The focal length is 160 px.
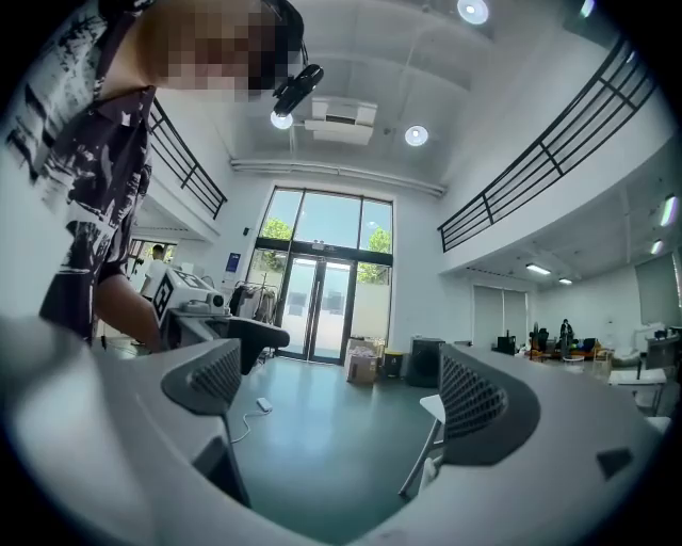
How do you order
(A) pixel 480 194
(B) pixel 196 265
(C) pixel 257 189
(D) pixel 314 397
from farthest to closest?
(C) pixel 257 189
(B) pixel 196 265
(A) pixel 480 194
(D) pixel 314 397

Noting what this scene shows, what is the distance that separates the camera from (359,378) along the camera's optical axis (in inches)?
102.29

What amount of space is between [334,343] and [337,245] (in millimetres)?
2418

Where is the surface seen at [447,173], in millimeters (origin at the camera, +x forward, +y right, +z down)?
(3679, 3071, -2717)

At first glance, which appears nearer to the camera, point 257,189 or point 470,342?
point 470,342

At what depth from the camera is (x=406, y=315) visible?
3557 millimetres

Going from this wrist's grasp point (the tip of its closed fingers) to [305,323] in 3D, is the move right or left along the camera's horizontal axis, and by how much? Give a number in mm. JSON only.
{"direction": "left", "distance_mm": 790}

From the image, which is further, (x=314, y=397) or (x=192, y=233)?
(x=192, y=233)

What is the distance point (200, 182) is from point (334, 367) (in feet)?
17.656

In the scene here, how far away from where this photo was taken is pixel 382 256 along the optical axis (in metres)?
4.102

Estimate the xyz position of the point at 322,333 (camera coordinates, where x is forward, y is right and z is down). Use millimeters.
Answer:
(3597, -396, 1515)

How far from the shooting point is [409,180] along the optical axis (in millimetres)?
3978

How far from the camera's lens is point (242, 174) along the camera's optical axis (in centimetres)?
417.6

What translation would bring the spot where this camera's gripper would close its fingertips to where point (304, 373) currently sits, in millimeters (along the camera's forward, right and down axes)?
(2524, -640, 1895)

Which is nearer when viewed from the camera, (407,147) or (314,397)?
(314,397)

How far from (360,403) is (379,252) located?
10.967 ft

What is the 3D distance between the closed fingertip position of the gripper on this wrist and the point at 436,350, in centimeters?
331.4

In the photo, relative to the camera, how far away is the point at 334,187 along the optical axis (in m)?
4.310

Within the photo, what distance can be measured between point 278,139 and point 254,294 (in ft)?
14.550

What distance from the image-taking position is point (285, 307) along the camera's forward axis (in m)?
3.670

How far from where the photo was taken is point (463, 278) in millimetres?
3827

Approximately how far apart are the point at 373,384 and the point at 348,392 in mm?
648

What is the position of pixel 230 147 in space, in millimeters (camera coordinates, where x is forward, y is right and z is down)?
(3393, -3077, -3431)

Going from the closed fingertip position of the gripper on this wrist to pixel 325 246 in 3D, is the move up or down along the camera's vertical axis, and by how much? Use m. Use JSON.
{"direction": "up", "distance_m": 0.607}

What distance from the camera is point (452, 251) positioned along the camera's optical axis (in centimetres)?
338.1

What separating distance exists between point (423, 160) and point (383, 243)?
9.681 ft

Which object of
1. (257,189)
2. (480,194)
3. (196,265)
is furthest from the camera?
(257,189)
